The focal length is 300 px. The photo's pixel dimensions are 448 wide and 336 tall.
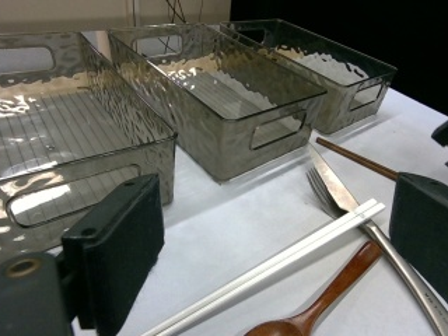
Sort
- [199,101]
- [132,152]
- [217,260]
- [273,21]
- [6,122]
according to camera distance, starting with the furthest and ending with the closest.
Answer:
1. [273,21]
2. [6,122]
3. [199,101]
4. [217,260]
5. [132,152]

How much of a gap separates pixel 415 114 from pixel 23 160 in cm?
56.6

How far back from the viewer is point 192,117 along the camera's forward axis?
0.308 meters

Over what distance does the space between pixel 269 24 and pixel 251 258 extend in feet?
1.566

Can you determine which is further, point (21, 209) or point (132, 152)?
point (21, 209)

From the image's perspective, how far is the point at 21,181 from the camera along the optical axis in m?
0.193

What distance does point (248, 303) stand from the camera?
220 millimetres

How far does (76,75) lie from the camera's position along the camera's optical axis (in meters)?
0.419

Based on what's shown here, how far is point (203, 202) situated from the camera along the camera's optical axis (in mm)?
294

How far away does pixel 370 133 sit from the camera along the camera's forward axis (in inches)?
16.92

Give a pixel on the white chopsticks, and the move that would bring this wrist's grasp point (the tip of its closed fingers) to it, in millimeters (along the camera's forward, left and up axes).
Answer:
(279,260), offset (138, -25, -71)

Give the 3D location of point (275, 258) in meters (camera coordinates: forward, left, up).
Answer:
(0.251, -0.043, -0.076)

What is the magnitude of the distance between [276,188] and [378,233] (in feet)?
0.355

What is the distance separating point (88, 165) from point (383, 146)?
371 millimetres

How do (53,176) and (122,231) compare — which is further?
(53,176)

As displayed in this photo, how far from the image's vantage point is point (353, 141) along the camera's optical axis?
40.7cm

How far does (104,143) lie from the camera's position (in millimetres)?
343

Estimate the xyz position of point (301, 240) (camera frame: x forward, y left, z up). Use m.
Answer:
(0.270, -0.071, -0.065)
